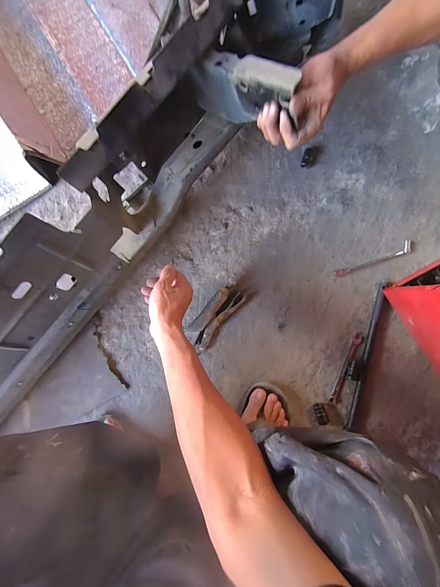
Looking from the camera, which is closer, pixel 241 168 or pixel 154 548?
pixel 154 548

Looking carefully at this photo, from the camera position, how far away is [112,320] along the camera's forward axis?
64.5cm

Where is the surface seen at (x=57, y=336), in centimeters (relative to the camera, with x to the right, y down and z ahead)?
(-32.2, 8.6, 53.7)

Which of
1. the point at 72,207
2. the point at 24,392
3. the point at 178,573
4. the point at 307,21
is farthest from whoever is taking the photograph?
the point at 72,207

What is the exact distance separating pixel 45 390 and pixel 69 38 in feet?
2.843

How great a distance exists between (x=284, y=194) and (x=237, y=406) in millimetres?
490

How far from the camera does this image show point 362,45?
37.8 centimetres

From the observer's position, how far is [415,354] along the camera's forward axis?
578 mm

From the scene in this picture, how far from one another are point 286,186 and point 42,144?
1.835 feet

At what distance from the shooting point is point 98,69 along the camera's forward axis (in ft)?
2.213

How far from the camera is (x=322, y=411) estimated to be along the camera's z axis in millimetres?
567

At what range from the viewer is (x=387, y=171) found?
1.950 ft

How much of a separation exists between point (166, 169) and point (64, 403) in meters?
0.568

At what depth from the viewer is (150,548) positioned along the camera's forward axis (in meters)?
0.298

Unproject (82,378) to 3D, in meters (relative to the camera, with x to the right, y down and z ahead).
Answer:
(-0.317, 0.196, 0.627)

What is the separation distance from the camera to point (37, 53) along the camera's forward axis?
27.16 inches

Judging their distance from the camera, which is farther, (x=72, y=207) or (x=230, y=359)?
(x=72, y=207)

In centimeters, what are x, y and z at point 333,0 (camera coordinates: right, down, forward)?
(19.5, -50.3, 46.6)

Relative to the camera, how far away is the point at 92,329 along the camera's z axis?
25.05 inches

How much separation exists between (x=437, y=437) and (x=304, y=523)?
507mm

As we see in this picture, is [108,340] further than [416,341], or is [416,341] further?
[108,340]

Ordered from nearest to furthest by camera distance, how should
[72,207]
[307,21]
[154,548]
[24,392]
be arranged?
[154,548] → [307,21] → [24,392] → [72,207]

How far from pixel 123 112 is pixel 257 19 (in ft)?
1.162
